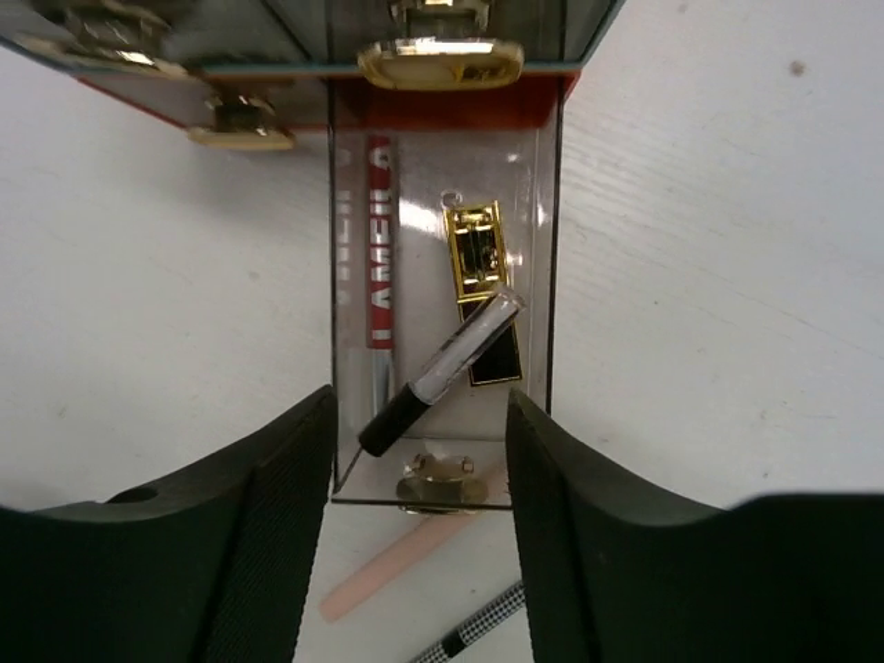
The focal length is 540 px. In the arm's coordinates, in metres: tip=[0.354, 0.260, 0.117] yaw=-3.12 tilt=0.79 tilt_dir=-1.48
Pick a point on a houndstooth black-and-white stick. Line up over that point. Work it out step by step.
Houndstooth black-and-white stick: at (507, 604)
Where the gripper would land: (438, 365)
Gap right in the image ≈ 0.031 m
Gap up in the image ≈ -0.122 m
Image right, in the arm's axes = (cos(yaw), sin(yaw)) = (cos(-3.12), sin(-3.12)) = (-1.000, -0.022)
Image up, in the arm's axes = (-sin(yaw), cos(yaw)) = (0.022, -1.000)
Move = gap right * image right + gap up * image up = 0.031 * (-1.000, -0.022) + (-0.122) * (0.022, -1.000) = (-0.034, 0.121) m
Goal = tip + move = (0.354, 0.260) + (-0.034, 0.121) = (0.320, 0.381) m
Length of the move = sqrt((-0.034)^2 + 0.121^2) = 0.126 m
Lined up before moving (within 0.02 m)? 0.126 >= 0.02, so no
